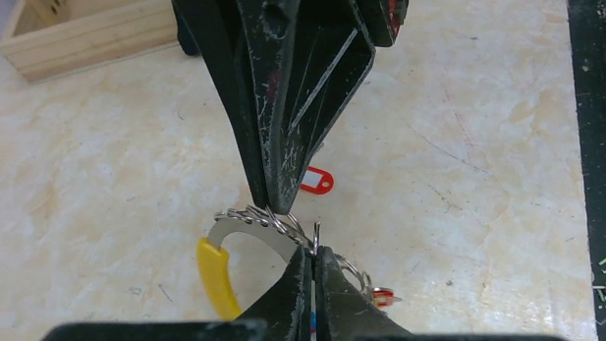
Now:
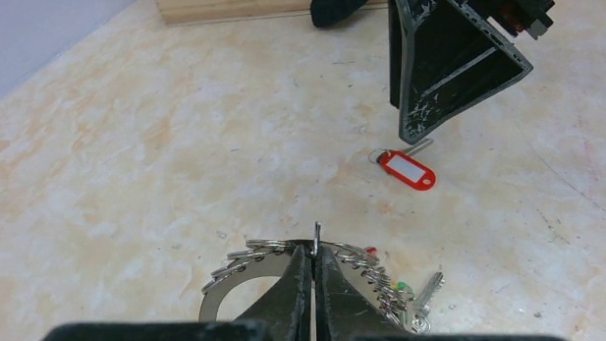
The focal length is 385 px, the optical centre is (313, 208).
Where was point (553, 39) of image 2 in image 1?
[409, 25]
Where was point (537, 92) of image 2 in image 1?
[406, 77]
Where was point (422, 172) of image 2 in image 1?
[320, 176]
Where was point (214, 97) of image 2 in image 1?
[98, 149]
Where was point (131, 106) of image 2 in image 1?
[7, 179]
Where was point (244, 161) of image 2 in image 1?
[143, 208]
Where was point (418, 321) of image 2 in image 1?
hidden
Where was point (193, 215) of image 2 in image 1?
[101, 278]
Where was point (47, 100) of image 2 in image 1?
out of view
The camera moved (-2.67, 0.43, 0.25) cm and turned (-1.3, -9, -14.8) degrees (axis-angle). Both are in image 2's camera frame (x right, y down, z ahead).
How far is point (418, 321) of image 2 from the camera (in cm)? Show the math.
In image 1: hidden, so can't triangulate
Depth: about 24.7 cm
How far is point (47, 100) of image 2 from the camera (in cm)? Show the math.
In image 1: out of view, so can't triangulate
Depth: about 45.7 cm
